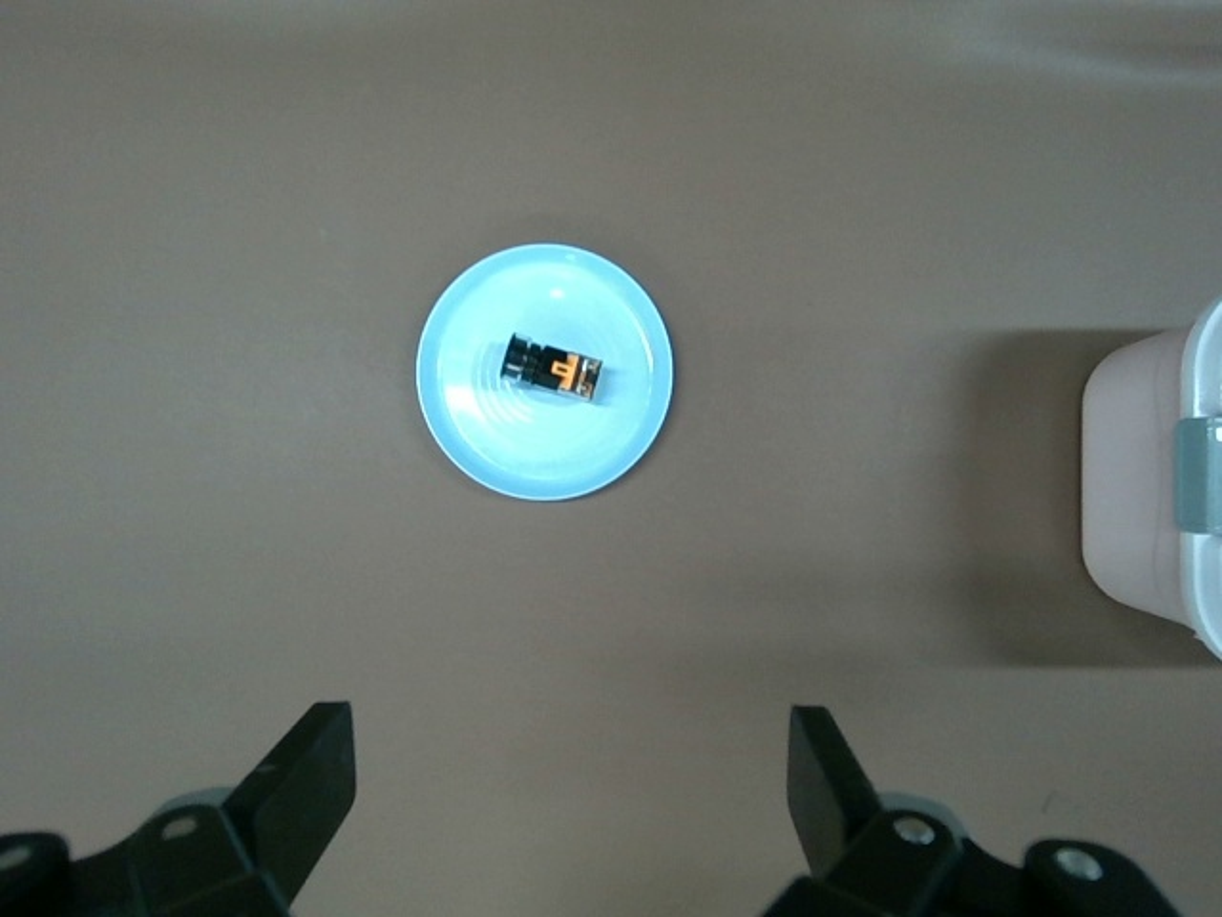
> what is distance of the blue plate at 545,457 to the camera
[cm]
55cm
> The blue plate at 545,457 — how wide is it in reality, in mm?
188mm
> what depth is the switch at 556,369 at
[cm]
52cm
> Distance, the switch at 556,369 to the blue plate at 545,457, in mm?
70mm
